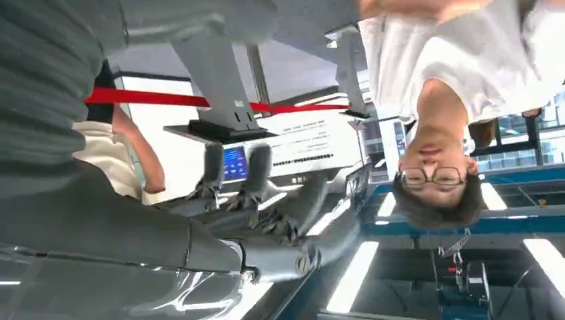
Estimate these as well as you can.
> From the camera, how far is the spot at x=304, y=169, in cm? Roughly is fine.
Maybe 795 cm.
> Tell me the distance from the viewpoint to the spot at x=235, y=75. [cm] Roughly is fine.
The spot at x=235, y=75 sits about 131 cm away.
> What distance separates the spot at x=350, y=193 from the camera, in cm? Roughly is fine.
523 cm, roughly.
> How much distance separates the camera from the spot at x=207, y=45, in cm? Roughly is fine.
Depth: 121 cm.
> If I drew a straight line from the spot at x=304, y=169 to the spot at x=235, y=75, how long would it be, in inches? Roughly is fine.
Just about 264 in.
